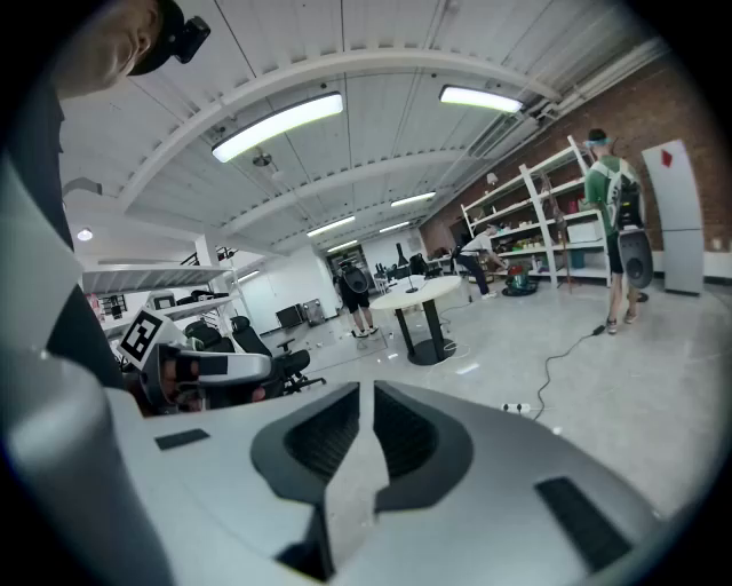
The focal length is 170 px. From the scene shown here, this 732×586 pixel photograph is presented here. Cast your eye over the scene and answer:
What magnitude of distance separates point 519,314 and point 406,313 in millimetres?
2285

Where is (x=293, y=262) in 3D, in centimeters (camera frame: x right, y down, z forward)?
(-243.8, -108.6, 525.1)

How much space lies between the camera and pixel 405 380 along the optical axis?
5.002 feet

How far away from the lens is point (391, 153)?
7.907 ft

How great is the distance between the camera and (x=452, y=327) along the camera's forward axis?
2202 millimetres

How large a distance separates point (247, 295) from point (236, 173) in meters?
4.566

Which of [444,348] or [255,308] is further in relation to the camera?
[255,308]

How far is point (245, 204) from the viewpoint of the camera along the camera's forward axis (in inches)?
90.73

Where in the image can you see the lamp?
(411, 280)

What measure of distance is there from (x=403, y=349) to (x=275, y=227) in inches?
150.21

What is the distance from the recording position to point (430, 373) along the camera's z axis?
1.484 m

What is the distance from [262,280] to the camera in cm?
516.2

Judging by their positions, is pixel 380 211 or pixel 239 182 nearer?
pixel 239 182

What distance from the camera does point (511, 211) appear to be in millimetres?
2639

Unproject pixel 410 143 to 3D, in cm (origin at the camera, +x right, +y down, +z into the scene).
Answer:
(66.9, -248.2, 222.1)

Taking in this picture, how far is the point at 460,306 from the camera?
2.870 meters

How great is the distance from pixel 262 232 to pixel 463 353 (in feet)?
14.988

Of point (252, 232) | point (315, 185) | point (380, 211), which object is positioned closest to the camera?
point (315, 185)
